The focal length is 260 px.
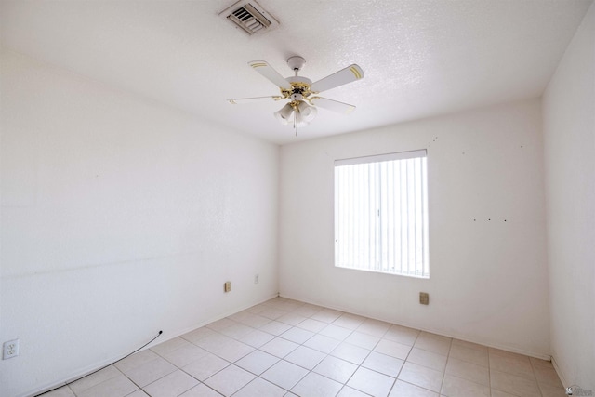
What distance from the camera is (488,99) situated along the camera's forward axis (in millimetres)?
2533

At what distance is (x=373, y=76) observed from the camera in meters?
2.14

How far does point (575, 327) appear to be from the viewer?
1.79 metres

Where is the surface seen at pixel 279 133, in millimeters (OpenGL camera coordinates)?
(-257, 923, -3697)

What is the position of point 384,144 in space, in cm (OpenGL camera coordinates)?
(112, 69, -336)

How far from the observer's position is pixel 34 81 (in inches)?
77.4

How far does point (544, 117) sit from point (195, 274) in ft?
12.8

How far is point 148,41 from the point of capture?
5.69 feet

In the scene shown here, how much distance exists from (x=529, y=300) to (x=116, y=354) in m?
3.86

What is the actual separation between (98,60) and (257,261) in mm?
2915

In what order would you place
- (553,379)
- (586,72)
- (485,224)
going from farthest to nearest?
(485,224) → (553,379) → (586,72)

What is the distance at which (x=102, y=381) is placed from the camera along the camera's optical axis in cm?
205

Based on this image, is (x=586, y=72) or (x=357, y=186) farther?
(x=357, y=186)

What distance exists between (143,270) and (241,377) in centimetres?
138

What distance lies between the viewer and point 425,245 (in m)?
3.06

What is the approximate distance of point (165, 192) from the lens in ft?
9.09

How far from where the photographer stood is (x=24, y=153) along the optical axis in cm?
192

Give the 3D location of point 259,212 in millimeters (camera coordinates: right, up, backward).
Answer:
(-572, -212, -3961)

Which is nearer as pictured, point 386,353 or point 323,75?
point 323,75

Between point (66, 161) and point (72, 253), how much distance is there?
749mm

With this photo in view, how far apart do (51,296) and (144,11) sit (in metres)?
2.15

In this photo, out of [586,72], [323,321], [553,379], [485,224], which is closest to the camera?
[586,72]

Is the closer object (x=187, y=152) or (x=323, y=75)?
(x=323, y=75)
